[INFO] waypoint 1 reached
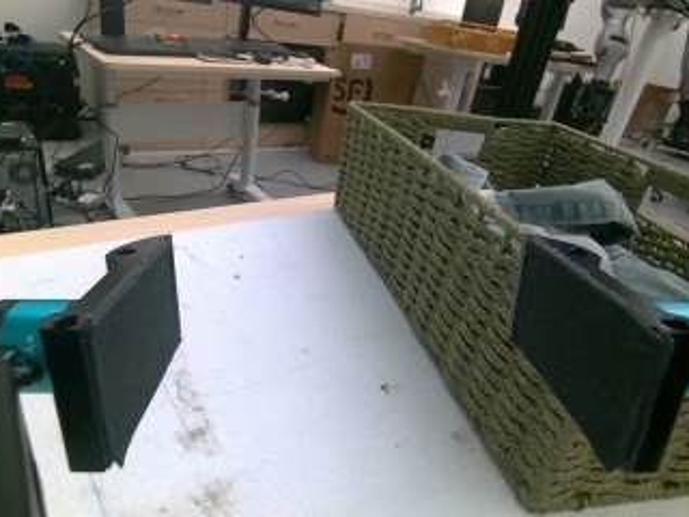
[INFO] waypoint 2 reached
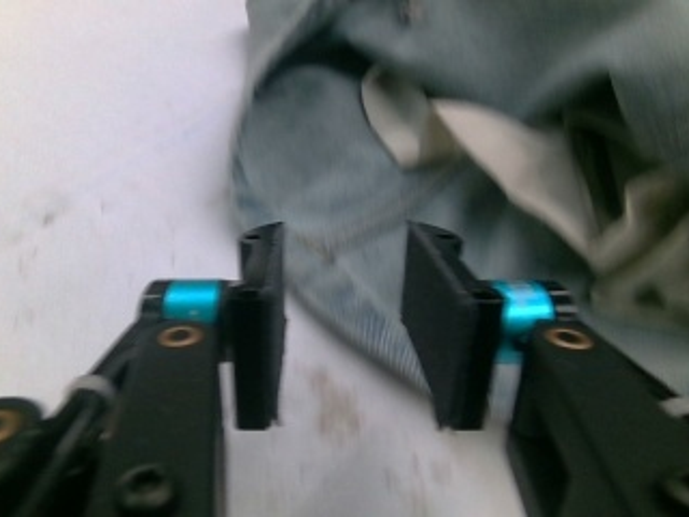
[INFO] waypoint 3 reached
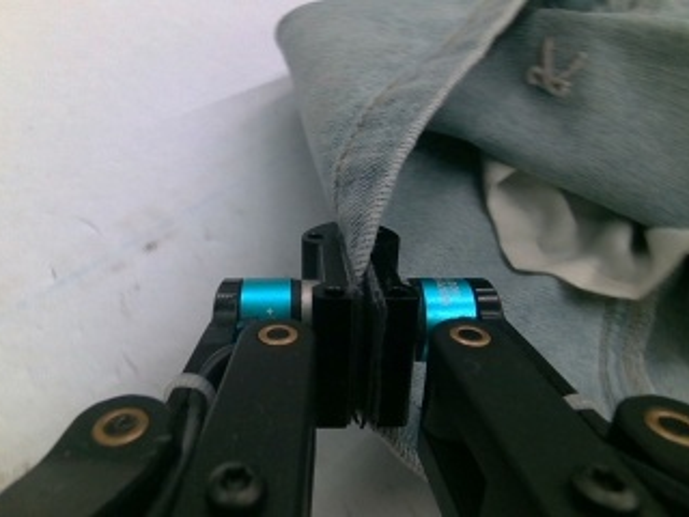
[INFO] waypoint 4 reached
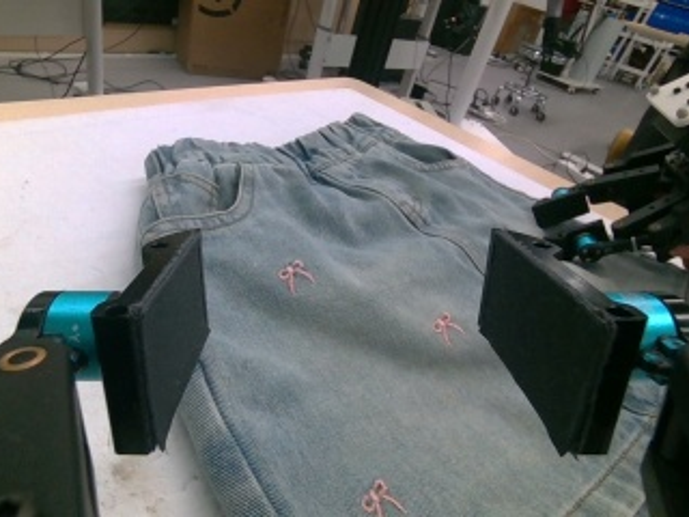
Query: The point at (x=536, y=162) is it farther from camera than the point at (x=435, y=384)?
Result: Yes.
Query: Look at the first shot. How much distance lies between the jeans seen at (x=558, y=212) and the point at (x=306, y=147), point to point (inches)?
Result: It's about 106.3in.
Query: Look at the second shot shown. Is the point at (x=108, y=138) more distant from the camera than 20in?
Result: No.
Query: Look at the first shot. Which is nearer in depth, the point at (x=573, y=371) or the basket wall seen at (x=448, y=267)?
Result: The point at (x=573, y=371).
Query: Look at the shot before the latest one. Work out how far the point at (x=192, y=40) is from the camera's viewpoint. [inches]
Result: 8.4in.
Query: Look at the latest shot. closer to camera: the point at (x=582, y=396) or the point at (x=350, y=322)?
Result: The point at (x=582, y=396) is closer to the camera.
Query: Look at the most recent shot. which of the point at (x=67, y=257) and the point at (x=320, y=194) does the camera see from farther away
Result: The point at (x=320, y=194) is further away.
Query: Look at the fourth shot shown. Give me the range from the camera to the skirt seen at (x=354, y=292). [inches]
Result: Its depth is about 9.8in.
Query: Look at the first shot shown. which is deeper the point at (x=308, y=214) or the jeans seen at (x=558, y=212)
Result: The farther one is the point at (x=308, y=214).
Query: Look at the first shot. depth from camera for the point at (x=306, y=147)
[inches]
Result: Looks like 117.4in.
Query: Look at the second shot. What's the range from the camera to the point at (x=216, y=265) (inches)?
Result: Depth: 6.2in.
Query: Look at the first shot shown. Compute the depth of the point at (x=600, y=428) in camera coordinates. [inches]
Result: About 3.3in from the camera.
